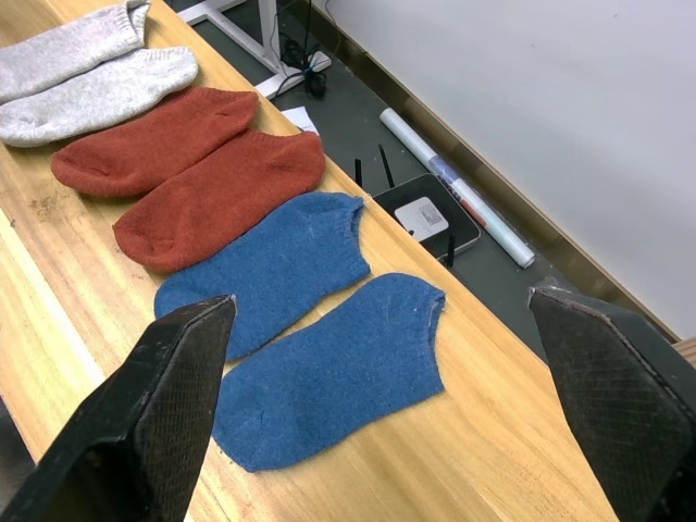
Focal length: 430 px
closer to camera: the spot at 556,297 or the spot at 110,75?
The spot at 556,297.
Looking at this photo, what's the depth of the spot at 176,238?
Approximately 30.9 cm.
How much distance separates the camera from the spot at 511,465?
Approximately 26.5 cm.
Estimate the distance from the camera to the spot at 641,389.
Approximately 6.5 cm.
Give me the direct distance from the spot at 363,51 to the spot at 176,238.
Approximately 115.7 cm.
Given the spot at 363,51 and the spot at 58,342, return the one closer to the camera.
The spot at 58,342.
